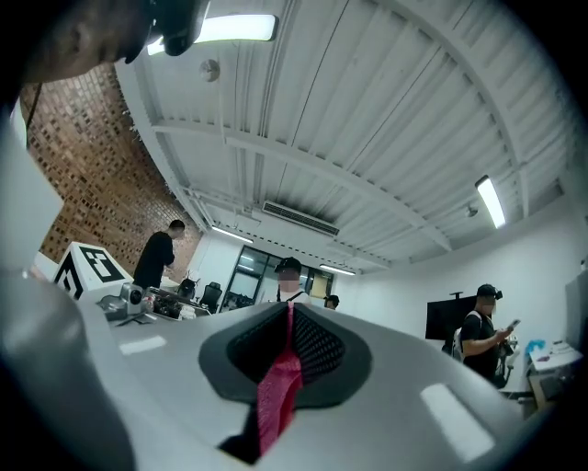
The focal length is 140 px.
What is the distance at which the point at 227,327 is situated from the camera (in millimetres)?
59
